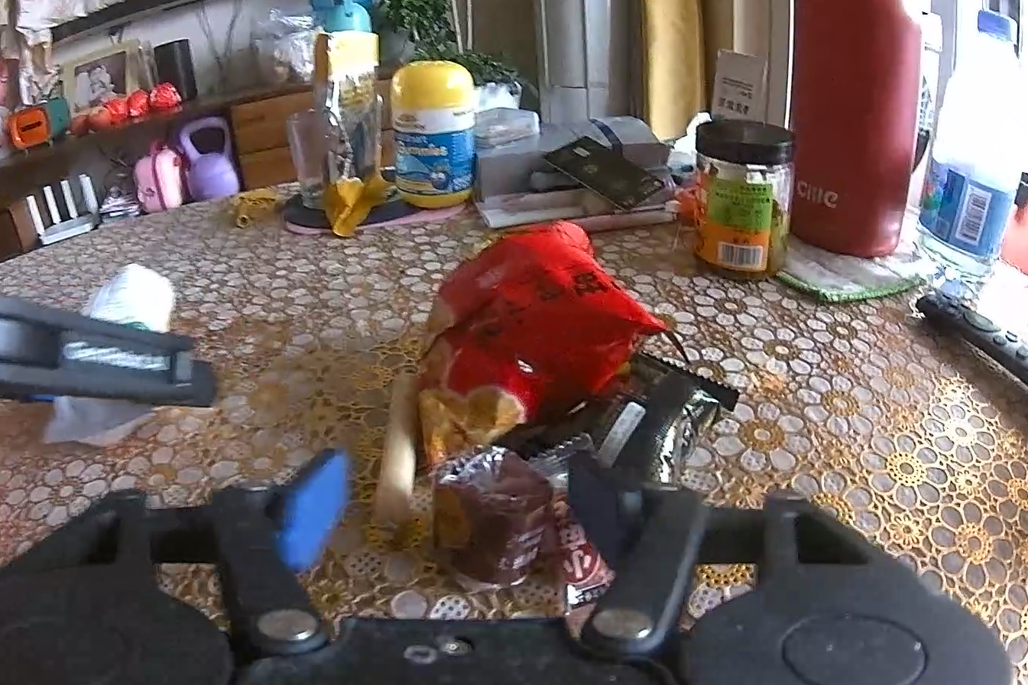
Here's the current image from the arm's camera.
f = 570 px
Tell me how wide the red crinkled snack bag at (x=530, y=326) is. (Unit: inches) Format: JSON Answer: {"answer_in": 3.1}
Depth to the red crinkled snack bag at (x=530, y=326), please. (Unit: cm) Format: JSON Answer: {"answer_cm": 18.5}
